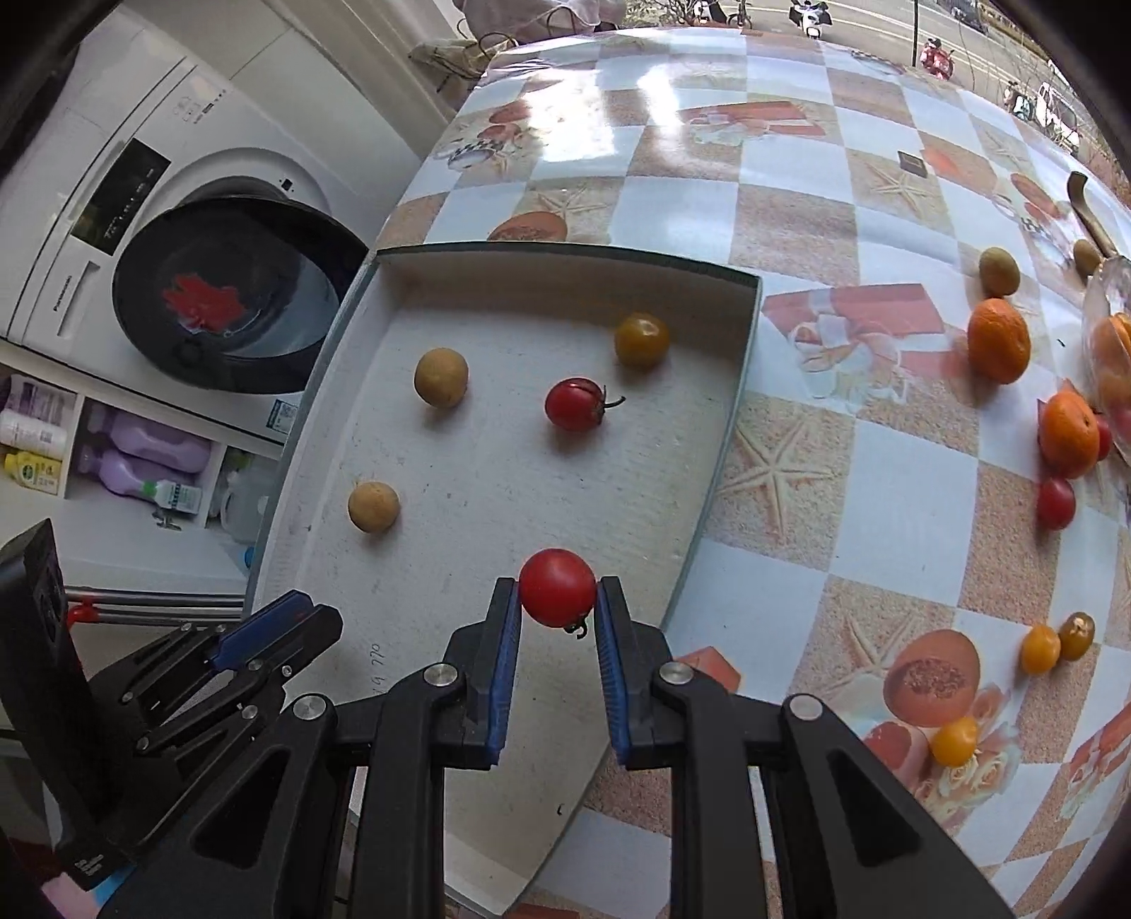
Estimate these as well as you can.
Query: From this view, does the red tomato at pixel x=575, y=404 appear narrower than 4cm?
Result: yep
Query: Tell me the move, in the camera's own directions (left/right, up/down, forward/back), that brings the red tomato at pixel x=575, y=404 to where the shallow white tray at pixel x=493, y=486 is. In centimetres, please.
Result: left 3.5cm, down 3.2cm, forward 2.6cm
